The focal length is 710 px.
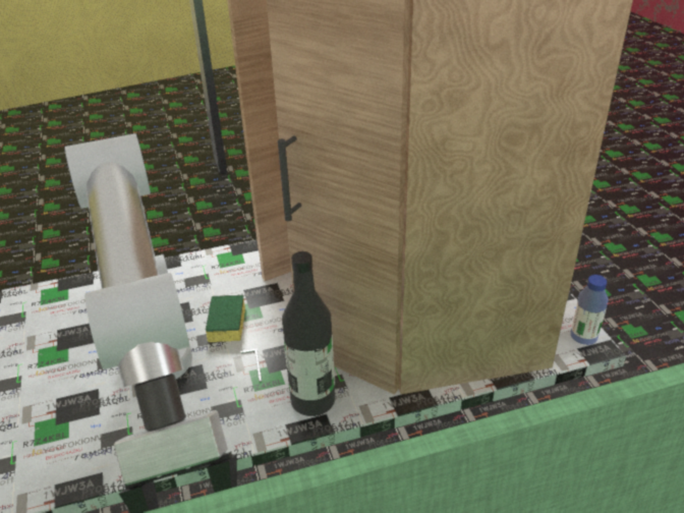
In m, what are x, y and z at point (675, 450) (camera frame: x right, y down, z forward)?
(0.338, 0.196, 0.718)

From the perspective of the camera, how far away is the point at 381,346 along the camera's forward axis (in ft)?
3.770

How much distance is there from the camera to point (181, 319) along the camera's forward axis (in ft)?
2.627

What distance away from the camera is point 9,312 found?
139.6cm

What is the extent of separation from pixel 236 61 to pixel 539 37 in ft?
1.702

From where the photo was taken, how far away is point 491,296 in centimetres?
110.6

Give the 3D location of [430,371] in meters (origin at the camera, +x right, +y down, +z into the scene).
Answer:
(0.146, 0.191, 1.181)

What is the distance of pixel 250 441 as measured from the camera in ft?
3.718

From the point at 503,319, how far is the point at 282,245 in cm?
48.6

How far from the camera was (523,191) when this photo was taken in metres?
0.995

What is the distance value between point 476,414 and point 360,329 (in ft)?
4.068

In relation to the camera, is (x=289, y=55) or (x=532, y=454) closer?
(x=532, y=454)

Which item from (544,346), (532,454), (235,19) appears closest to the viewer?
(532,454)

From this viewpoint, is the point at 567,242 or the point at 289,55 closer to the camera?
the point at 289,55

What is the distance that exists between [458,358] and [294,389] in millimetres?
275

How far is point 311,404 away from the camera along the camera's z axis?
1152 millimetres

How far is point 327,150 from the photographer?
0.986 meters

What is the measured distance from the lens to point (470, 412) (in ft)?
7.449

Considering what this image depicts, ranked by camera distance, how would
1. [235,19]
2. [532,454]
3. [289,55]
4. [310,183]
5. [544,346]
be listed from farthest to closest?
[544,346] > [235,19] > [310,183] > [289,55] > [532,454]

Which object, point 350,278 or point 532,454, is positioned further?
point 350,278

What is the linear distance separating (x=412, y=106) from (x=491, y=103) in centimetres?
10.4

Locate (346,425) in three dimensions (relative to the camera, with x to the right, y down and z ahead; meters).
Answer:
(0.007, 0.275, 1.152)

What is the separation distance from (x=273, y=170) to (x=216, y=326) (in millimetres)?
305
